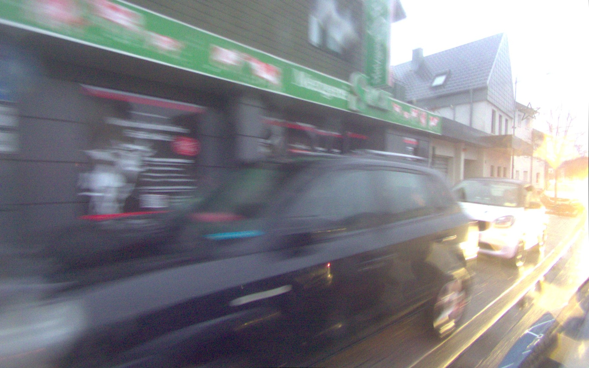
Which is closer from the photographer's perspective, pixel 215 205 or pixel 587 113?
pixel 215 205

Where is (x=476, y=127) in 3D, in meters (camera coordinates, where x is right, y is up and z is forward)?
(9.95, 2.71, 16.26)

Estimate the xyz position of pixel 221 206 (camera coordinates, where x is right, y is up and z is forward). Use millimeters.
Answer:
(-661, -244, 2932)

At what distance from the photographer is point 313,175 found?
6.40ft

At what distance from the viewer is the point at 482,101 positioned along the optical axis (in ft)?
53.0

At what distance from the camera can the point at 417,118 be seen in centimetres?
966

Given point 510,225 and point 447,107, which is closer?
point 510,225

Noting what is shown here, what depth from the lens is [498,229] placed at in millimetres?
5450

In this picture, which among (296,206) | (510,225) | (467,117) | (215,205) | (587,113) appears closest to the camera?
(215,205)

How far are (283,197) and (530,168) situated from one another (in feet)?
120

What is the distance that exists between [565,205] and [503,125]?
6511mm

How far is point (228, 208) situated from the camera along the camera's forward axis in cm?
308

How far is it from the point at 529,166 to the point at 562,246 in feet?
95.7

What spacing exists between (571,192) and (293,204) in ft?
64.4

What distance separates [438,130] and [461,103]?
8.12 meters

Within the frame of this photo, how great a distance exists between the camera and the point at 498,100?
17296 mm

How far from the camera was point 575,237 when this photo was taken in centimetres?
829

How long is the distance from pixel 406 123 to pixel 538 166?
124 feet

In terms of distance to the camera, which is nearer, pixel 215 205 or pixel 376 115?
pixel 215 205

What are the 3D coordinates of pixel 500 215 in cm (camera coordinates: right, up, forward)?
(379, -60, 550)

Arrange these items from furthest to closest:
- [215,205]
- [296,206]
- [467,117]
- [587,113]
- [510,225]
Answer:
[467,117]
[587,113]
[510,225]
[296,206]
[215,205]

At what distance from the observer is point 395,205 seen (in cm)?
332

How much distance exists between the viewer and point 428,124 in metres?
10.2
